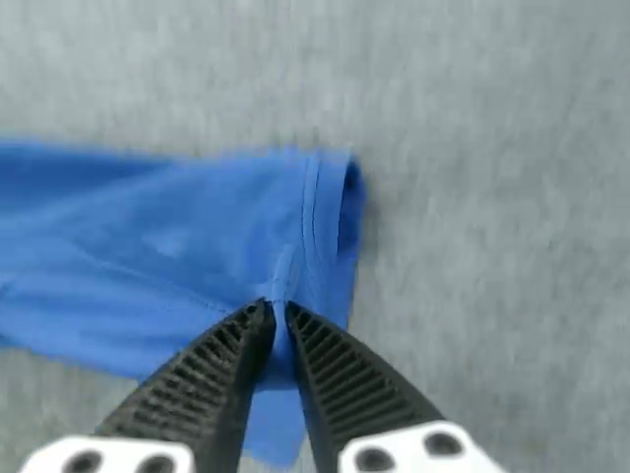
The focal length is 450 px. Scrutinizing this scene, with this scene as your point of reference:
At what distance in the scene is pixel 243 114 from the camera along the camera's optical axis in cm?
29.3

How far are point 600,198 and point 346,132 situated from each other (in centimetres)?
15.8

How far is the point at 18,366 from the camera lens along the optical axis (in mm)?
313

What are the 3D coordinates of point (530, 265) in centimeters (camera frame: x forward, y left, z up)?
(27.5, -13.5, -2.1)

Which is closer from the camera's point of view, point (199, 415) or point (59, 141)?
point (199, 415)

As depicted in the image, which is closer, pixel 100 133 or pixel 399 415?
pixel 399 415

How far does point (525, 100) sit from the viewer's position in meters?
0.273

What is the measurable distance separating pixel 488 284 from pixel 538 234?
0.043 metres

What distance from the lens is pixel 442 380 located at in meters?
0.284

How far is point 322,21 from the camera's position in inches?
11.25

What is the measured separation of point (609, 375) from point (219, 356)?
27.2 centimetres

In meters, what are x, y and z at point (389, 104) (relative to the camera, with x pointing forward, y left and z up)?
(0.282, -0.051, 0.080)

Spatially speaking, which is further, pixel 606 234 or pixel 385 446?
pixel 606 234

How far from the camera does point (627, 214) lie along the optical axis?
0.269 m

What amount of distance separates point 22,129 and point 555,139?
35.0 centimetres

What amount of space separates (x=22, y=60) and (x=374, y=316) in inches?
11.71

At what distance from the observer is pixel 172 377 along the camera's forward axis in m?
0.095

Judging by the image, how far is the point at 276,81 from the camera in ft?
0.950

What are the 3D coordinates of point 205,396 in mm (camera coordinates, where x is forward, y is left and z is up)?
(90, 21, -33)

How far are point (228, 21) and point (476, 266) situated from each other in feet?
0.735

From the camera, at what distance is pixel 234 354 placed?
0.342 ft
